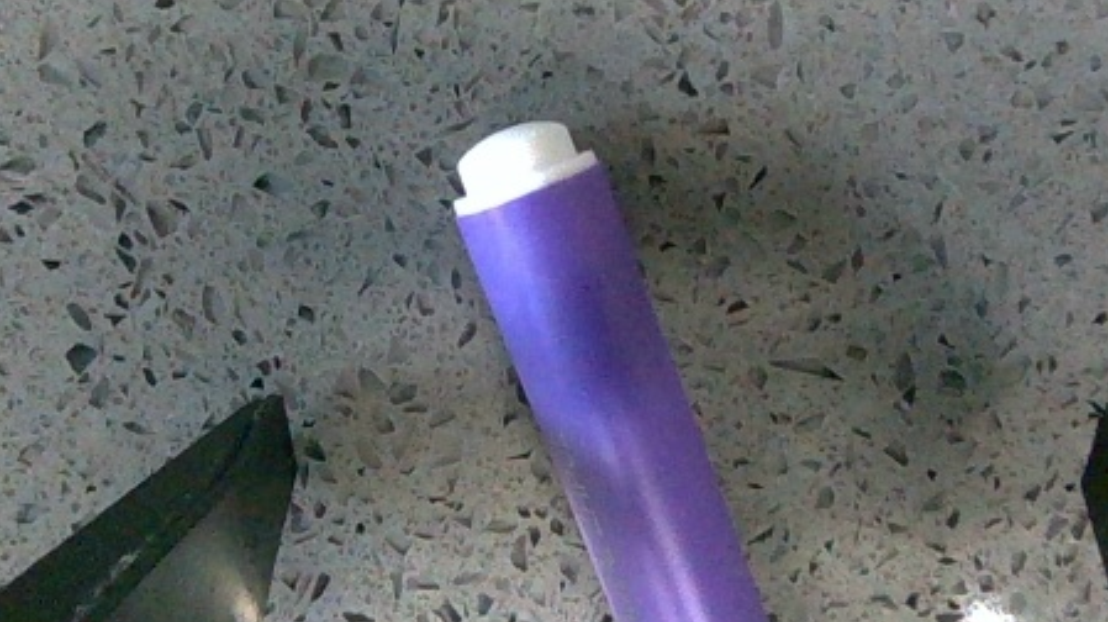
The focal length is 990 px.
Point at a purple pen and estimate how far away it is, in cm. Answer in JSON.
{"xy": [544, 230], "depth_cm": 9.4}
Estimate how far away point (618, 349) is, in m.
0.096
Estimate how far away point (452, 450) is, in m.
0.106
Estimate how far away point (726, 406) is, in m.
0.109
